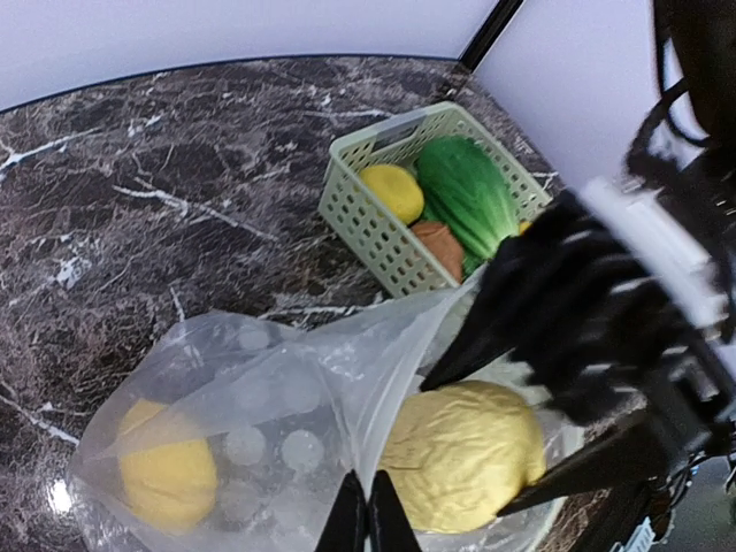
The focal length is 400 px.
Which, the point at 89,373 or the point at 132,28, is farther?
the point at 132,28

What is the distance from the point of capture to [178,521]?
18.6 cm

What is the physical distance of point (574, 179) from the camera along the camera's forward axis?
652 mm

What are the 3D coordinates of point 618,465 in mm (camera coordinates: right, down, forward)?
(85, 61, 99)

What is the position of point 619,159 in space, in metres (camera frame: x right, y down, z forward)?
(0.462, -0.209, 0.572)

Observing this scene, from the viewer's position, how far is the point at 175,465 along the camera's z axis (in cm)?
19.5

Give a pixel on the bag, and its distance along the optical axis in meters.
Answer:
(167, 477), 0.189 meters

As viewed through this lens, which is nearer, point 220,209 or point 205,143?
point 220,209

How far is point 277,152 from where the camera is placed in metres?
0.403

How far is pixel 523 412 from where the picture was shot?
0.142m

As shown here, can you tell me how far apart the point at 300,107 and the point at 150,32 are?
220 mm

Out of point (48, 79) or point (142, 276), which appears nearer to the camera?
point (142, 276)

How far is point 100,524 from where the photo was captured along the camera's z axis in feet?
0.602

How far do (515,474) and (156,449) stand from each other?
19.3cm

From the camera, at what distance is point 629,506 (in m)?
0.352

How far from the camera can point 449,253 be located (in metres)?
0.343

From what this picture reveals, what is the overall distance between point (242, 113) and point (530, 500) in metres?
0.445

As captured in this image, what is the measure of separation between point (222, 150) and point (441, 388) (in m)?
0.334
